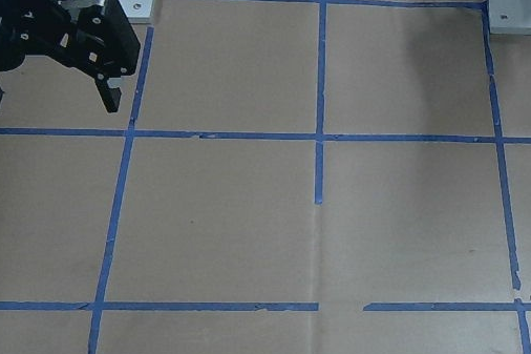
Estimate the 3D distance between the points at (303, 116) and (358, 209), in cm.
16.1
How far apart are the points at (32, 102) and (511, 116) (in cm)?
64.7
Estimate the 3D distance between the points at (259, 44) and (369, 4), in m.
0.180
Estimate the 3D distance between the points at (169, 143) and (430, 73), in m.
0.372
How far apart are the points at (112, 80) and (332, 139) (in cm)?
45.4
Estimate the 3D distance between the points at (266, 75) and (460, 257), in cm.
37.8
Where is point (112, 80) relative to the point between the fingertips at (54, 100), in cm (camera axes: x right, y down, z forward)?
5.6, -1.1, -3.0
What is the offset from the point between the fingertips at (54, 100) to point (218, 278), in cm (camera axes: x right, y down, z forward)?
6.4, 17.2, 29.8
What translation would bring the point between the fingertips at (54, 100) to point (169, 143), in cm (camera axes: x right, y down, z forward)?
-1.9, 0.5, 38.7
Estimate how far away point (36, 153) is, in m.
0.943
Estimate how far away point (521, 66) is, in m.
1.043
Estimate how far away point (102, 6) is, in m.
0.485
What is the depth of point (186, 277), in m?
0.863
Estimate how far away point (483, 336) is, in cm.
84.2
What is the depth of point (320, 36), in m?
1.051
